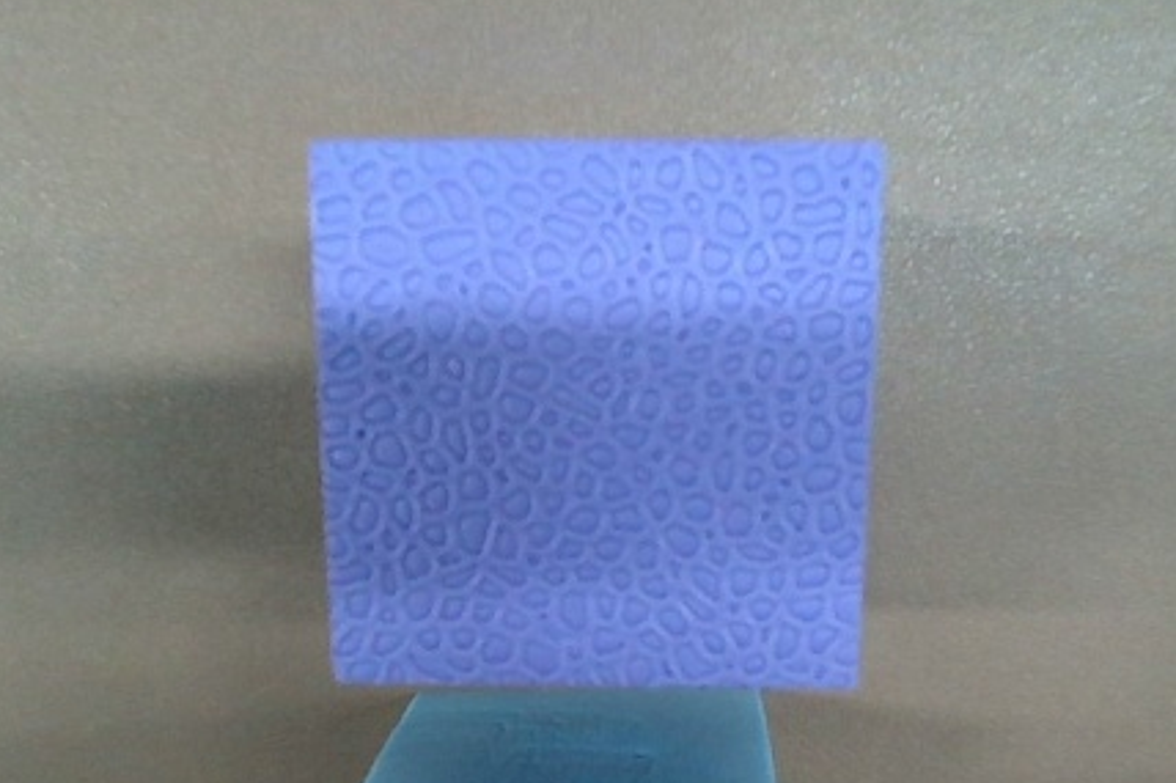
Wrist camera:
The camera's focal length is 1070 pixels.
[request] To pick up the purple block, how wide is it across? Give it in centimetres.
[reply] 5.8
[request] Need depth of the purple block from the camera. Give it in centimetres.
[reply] 11.1
